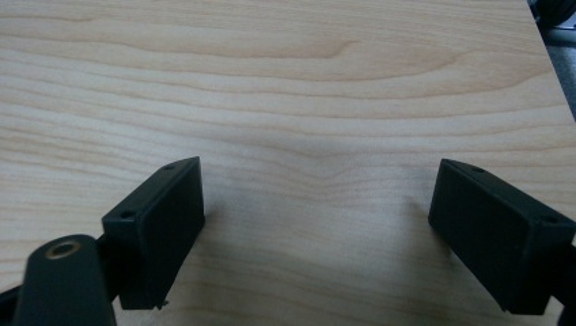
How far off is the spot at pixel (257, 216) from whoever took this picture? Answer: 10.4 cm
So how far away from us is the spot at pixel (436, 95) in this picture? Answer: 12.8 cm
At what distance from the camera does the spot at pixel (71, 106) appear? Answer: 12.7 cm
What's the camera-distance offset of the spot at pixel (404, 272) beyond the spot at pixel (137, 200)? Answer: 2.9 cm
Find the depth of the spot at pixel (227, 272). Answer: 9.5 cm
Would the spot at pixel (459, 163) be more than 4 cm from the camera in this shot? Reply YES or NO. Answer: YES
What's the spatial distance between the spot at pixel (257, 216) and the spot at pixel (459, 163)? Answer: 6.6 cm
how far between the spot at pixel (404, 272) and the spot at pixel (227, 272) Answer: 5.7 cm
